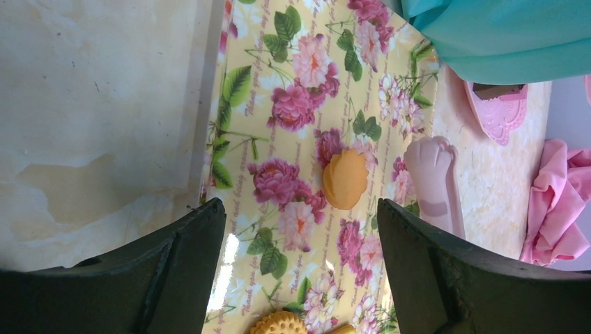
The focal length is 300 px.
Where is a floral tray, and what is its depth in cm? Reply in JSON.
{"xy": [327, 83], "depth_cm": 20.6}
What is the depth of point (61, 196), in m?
0.12
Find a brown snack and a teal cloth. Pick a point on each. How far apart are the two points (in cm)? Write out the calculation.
Brown snack: at (346, 173), depth ≈ 19.8 cm
Teal cloth: at (509, 42), depth ≈ 19.0 cm
Offset across the image ≈ 13.4 cm
Depth offset = 19.8 - 19.0 = 0.8 cm
Distance = √(offset across the image² + depth offset²) = √(13.4² + 0.8²) = 13.4 cm
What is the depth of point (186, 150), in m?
0.15
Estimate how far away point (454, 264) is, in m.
0.07
